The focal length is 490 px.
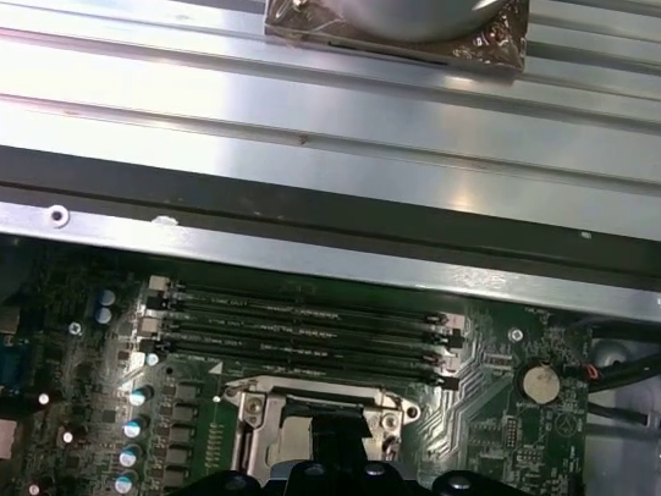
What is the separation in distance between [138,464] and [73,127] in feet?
0.64

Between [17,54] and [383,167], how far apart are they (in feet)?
0.76

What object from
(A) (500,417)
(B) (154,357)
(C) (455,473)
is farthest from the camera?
(A) (500,417)

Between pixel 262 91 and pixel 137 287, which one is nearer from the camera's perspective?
pixel 137 287

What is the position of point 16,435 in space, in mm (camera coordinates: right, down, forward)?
(-143, 85, 210)

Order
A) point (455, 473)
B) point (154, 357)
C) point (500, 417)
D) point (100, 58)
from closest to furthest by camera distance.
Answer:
point (455, 473) < point (154, 357) < point (500, 417) < point (100, 58)

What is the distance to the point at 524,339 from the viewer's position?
27.0 centimetres

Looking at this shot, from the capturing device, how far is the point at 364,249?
10.9cm

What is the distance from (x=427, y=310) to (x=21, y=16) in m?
0.29

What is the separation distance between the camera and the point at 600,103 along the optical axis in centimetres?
31.8

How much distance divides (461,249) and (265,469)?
0.18 metres

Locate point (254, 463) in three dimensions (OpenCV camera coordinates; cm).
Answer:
(-3.8, 10.8, 23.9)

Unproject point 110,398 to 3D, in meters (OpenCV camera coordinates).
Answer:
(-0.113, 0.077, 0.241)

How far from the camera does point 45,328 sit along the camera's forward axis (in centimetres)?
24.1

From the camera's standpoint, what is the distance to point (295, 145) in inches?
11.76

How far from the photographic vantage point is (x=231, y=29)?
0.30 meters

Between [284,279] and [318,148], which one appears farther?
[318,148]

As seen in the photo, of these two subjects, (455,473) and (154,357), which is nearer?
(455,473)

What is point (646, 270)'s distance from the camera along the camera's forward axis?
116 mm

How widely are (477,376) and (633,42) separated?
9.63 inches

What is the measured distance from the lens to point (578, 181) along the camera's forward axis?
0.31 m

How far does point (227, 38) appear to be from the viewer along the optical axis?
0.970ft
